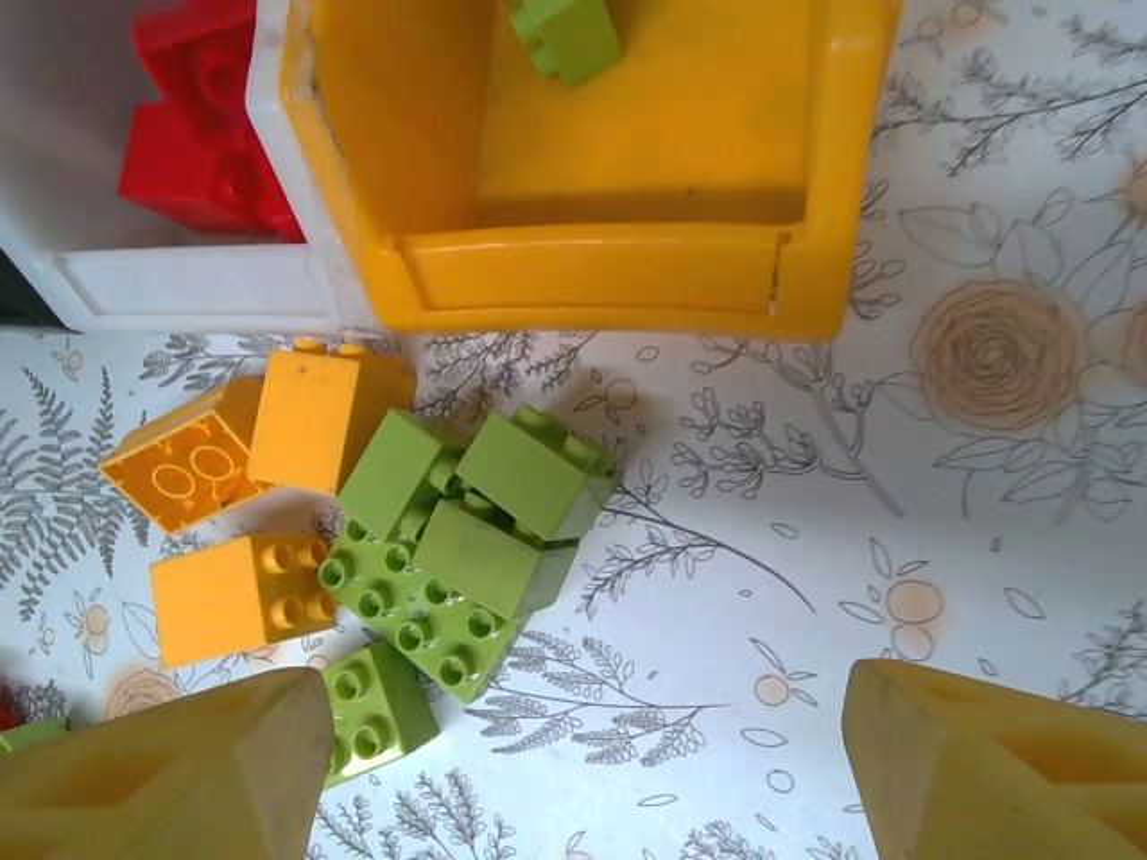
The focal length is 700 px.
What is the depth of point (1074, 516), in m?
0.166
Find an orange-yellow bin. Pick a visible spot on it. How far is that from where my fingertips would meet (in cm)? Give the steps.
Where the fingertips would meet: at (587, 696), depth ≈ 9.3 cm
Orange-yellow bin: at (628, 269), depth ≈ 16.3 cm
Ahead = object depth - fingertip depth = 16.3 - 9.3 = 7.0 cm
Right of the fingertips ≈ 1.0 cm
Down from the fingertips ≈ -7.3 cm
Total distance = √(ahead² + right² + down²) = √(7.0² + 1.0² + (-7.3)²) = 10.2 cm
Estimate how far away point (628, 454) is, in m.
0.200
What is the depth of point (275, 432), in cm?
19.9
